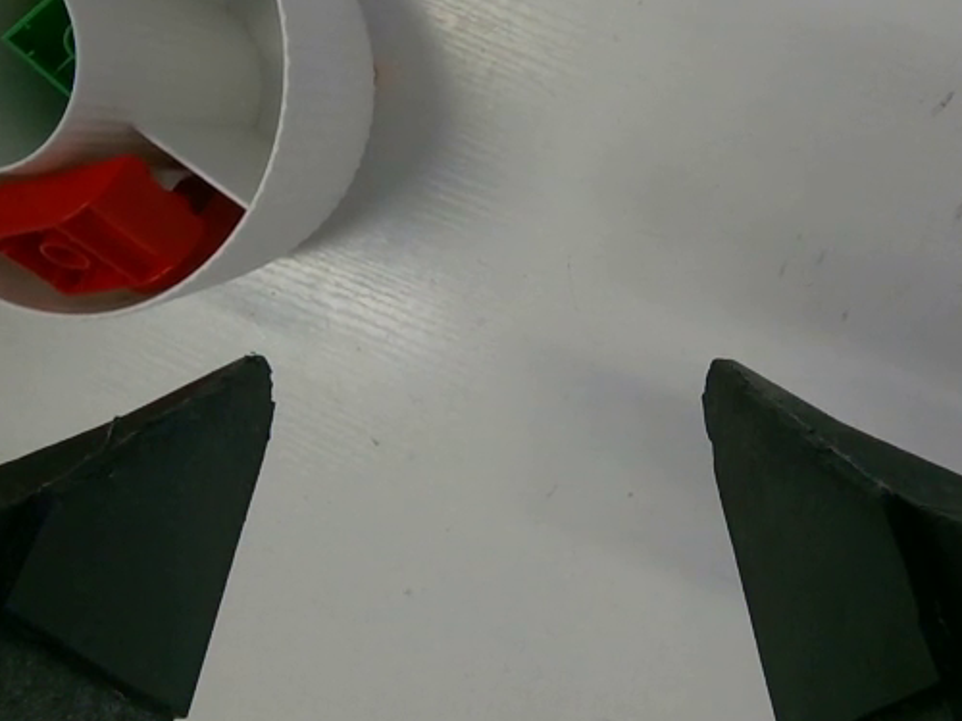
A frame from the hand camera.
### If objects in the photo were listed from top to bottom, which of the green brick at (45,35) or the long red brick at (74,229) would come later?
the long red brick

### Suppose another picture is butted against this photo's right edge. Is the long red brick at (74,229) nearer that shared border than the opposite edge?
no

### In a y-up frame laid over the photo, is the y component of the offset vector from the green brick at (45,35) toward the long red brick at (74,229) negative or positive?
negative

